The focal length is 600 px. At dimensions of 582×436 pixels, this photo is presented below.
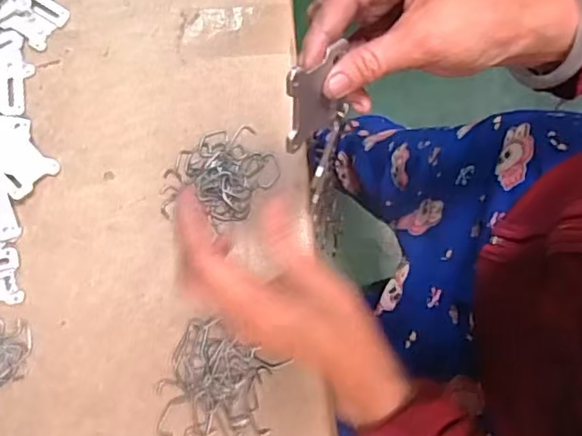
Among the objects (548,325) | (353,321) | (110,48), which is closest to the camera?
(353,321)

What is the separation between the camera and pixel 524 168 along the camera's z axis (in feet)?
1.715

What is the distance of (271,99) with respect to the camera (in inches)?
19.30

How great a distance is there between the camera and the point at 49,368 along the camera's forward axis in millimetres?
456

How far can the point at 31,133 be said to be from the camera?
488 mm

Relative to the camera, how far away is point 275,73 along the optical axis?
1.625 feet

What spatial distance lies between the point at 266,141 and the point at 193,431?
0.745 ft

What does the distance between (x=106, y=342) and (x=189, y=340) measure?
0.210 ft

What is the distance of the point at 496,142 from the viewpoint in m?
0.565

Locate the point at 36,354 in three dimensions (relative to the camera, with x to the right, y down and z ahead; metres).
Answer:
(-0.195, 0.103, 0.457)

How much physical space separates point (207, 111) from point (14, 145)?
0.523 ft

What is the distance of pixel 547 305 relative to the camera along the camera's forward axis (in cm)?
38.1

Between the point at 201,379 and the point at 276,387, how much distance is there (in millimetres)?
56

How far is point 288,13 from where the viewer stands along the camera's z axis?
1.653ft

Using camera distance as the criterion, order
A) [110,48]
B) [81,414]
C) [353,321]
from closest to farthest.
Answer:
[353,321], [81,414], [110,48]

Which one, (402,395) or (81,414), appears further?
(81,414)

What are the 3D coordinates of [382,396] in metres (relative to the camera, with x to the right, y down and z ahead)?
(0.050, 0.099, 0.339)

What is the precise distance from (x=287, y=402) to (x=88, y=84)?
0.306m

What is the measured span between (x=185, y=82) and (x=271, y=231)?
0.149m

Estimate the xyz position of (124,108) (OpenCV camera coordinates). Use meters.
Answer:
(-0.141, -0.093, 0.496)

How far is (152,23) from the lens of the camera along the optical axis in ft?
1.675

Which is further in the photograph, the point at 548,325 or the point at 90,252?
the point at 90,252

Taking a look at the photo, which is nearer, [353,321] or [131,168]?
[353,321]
